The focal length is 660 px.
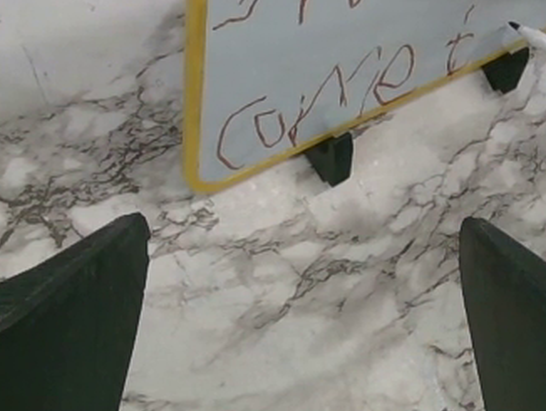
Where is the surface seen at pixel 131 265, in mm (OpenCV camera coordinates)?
(-29, 12, 142)

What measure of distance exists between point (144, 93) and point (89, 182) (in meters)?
0.052

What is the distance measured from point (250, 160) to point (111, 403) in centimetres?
19.2

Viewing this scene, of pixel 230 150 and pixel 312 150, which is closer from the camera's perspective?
pixel 230 150

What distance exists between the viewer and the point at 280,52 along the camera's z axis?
0.257 m

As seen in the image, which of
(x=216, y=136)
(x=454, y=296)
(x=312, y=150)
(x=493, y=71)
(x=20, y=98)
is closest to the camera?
(x=216, y=136)

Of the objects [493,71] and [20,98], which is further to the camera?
[493,71]

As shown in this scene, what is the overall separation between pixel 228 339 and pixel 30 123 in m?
0.138

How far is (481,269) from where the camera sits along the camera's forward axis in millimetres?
128

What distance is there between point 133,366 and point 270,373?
0.066 meters

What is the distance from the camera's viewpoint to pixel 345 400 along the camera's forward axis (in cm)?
34.3

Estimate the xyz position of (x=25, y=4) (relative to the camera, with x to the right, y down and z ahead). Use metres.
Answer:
(-0.119, -0.098, 0.321)

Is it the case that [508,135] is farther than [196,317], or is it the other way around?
[508,135]

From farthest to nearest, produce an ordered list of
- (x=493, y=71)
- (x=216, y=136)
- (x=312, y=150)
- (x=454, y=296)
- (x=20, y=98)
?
1. (x=493, y=71)
2. (x=454, y=296)
3. (x=312, y=150)
4. (x=20, y=98)
5. (x=216, y=136)

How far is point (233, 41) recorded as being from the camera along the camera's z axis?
0.767 ft

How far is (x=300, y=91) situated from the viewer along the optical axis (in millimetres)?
290

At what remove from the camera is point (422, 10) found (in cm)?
29.6

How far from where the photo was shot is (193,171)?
0.293 meters

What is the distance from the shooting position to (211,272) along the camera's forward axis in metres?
0.331

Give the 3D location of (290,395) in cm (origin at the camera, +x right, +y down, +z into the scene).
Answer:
(0.9, 9.3, 33.4)

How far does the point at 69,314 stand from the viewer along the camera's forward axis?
0.360 ft

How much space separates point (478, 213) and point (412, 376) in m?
0.104

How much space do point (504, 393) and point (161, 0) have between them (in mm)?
288
